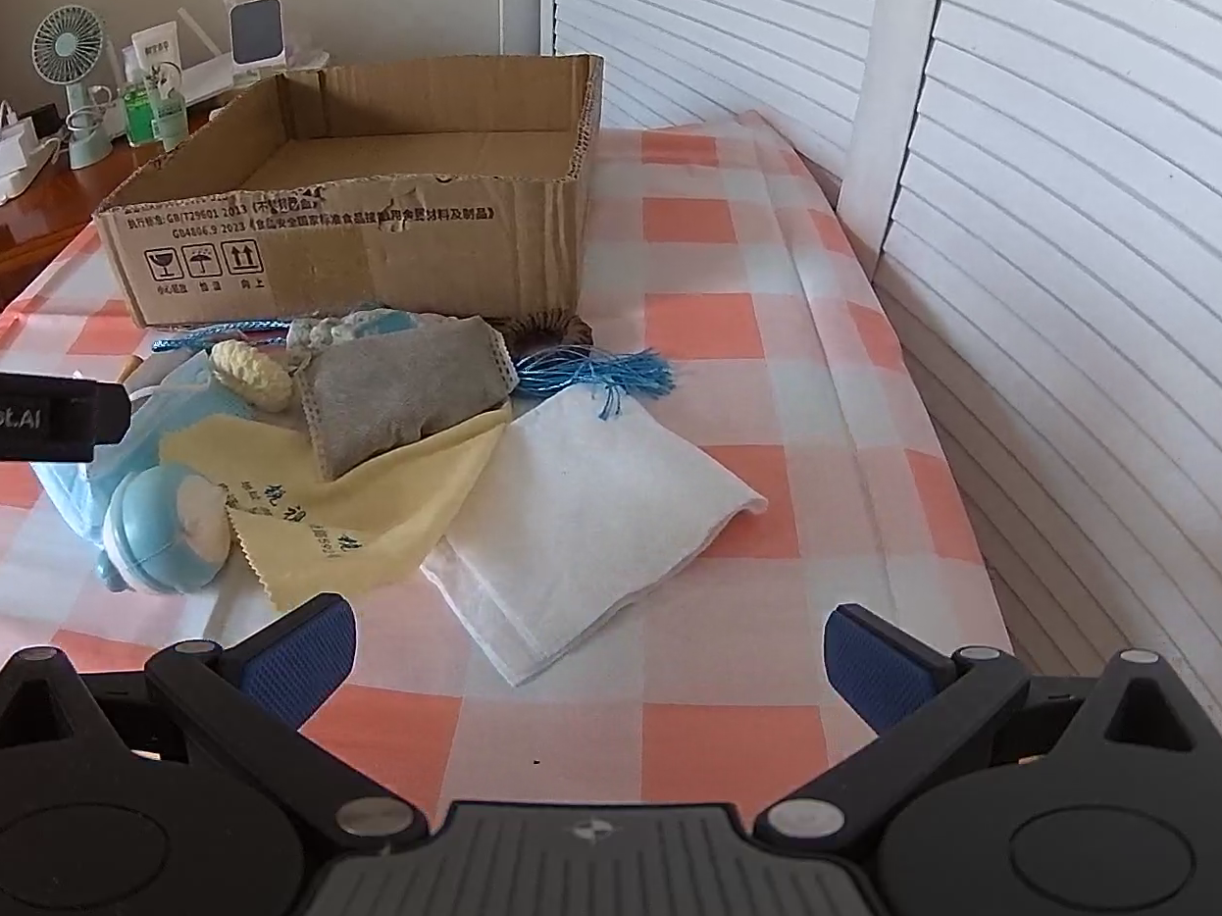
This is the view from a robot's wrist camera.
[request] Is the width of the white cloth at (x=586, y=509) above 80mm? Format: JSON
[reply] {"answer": true}
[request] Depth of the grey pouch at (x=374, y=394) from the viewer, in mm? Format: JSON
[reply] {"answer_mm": 279}
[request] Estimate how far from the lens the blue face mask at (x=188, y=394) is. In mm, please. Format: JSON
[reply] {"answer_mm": 261}
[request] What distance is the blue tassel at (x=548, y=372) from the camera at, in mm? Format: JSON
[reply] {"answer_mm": 305}
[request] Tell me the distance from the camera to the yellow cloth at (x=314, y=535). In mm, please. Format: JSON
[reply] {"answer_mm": 236}
